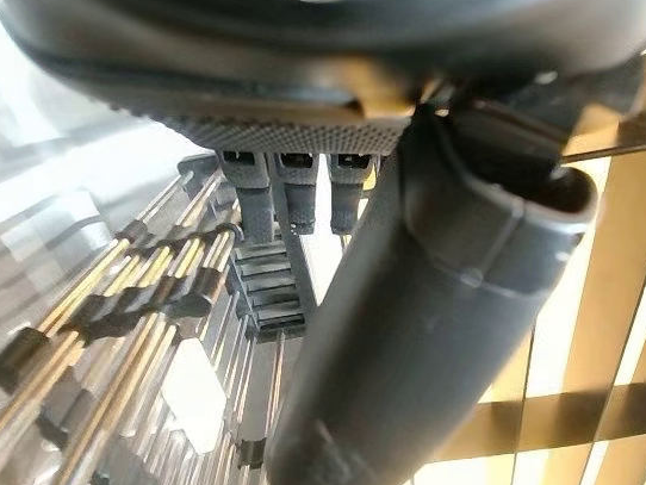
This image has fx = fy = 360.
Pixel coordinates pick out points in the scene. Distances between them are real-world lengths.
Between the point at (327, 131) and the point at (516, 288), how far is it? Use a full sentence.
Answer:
The point at (516, 288) and the point at (327, 131) sit about 1.7 inches from each other.
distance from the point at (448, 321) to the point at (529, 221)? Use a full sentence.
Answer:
A straight line from the point at (448, 321) to the point at (529, 221) would be 0.7 inches long.
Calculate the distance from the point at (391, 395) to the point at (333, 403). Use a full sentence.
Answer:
The estimated distance from the point at (333, 403) to the point at (391, 395) is 0.5 inches.
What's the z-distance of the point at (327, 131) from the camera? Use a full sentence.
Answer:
The point at (327, 131) appears at a camera distance of 2.8 inches.
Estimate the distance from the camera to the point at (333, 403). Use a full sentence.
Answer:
The point at (333, 403) lies at roughly 2.6 inches from the camera.
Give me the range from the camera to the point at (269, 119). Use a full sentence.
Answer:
The depth at the point at (269, 119) is 2.6 inches.
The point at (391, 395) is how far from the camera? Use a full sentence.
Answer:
The distance between the camera and the point at (391, 395) comes out to 2.4 inches.
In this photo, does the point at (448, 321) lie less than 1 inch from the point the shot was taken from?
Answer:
No.
